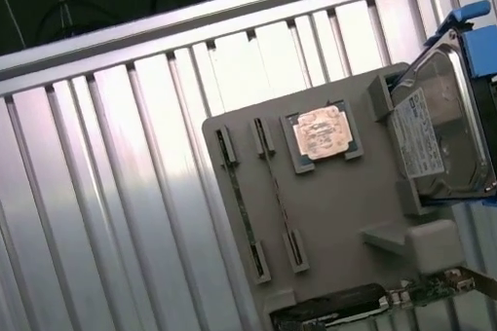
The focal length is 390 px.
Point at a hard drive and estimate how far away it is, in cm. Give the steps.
Location: (449, 124)
Opposite edges: (430, 47), (471, 198)
Size in pixels = √((471 − 430)² + (198 − 47)²) = 156 px
True size ≈ 10.1 cm
Distance = focal length × true size / size in pixels = 390 × 10.1 / 156 = 25.2 cm
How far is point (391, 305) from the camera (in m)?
0.298
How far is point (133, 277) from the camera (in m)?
0.367
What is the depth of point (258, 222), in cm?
36.0
